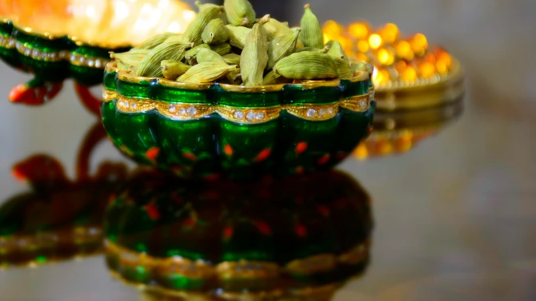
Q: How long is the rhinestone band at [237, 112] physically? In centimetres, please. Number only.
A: 6.6
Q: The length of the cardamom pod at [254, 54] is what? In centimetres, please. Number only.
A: 1.7
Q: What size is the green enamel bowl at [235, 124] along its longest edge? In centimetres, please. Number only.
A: 6.6
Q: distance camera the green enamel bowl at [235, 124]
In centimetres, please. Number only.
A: 30.5
